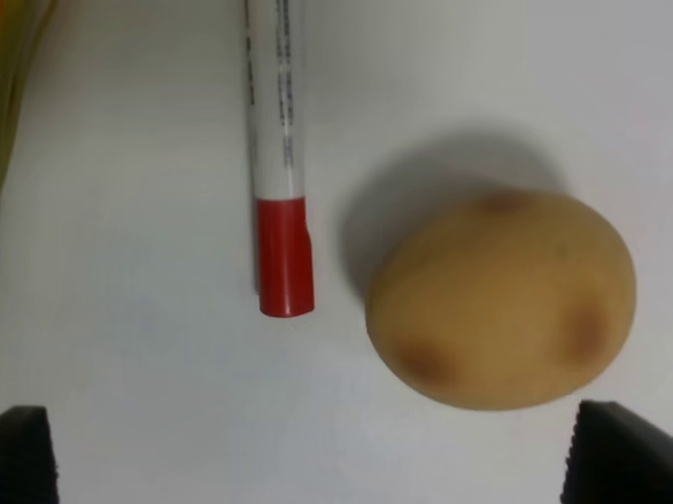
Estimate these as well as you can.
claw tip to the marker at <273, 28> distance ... 13.1 cm
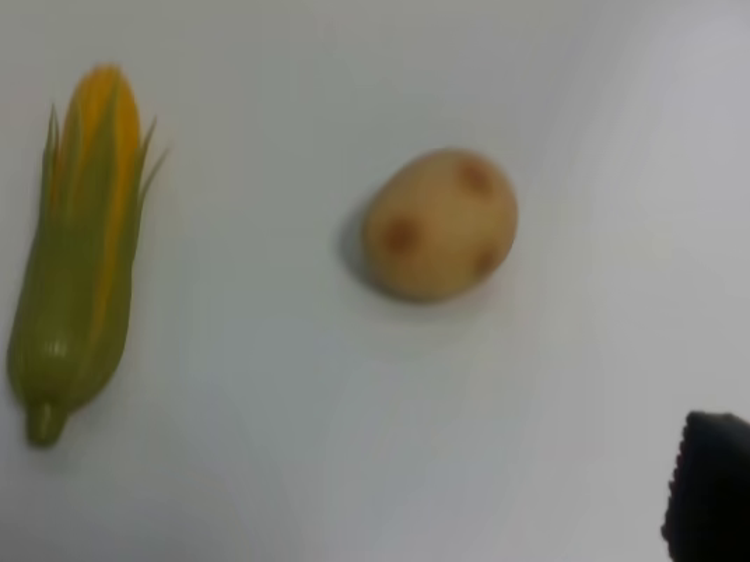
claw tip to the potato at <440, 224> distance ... 26.4 cm
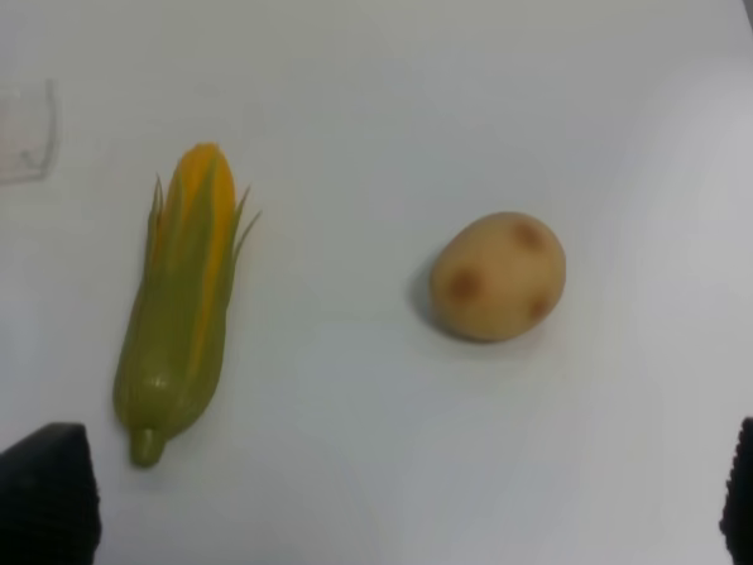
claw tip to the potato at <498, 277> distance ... 27.0 cm
